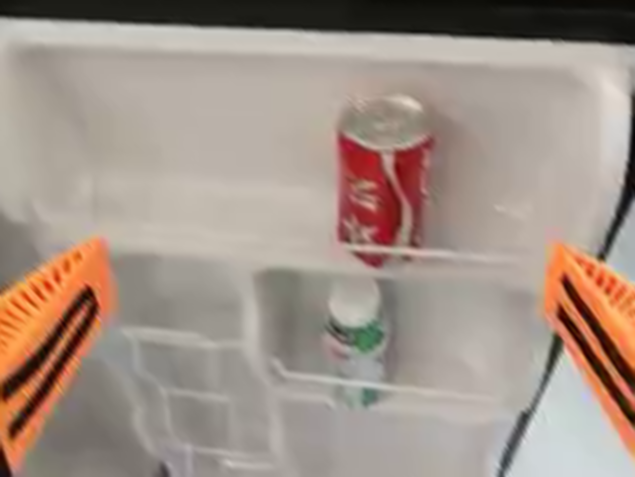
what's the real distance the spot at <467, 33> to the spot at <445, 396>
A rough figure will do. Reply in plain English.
~0.31 metres

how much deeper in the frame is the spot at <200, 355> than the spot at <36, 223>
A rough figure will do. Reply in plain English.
by 0.13 metres

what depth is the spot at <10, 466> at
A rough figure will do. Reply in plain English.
0.14 metres or so.

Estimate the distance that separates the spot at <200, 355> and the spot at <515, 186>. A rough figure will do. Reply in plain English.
I get 0.31 metres.

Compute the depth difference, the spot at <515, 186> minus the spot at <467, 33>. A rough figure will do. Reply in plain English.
About 0.07 metres.

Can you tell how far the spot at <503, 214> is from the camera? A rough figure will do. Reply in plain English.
Looks like 0.36 metres.

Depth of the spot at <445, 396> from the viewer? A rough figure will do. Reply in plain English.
It's roughly 0.47 metres from the lens.

